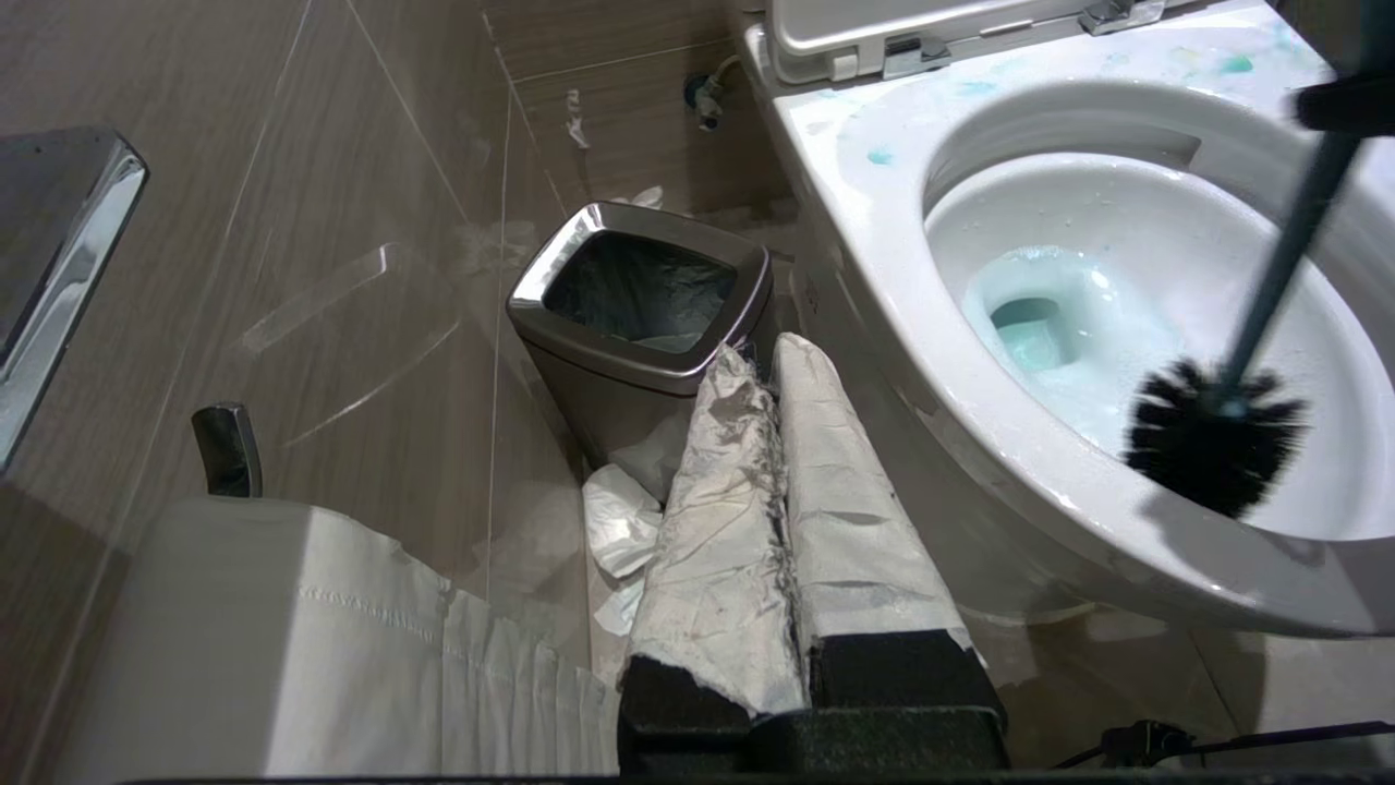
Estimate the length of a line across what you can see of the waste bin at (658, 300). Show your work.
Physical size ≈ 23.8 cm
Endpoints: (566, 421), (713, 228)
Size in pixels = √((713 - 566)² + (421 - 228)²) = 243 px
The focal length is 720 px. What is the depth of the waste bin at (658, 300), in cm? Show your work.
Depth = focal length · physical size / size in pixels = 720 · 23.8 / 243 = 70.5 cm
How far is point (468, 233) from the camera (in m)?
0.628
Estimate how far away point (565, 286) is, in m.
0.695
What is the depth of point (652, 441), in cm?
69.3
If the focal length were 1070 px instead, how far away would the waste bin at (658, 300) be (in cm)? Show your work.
Depth = focal length · physical size / size in pixels = 1070 · 23.8 / 243 = 104.8 cm
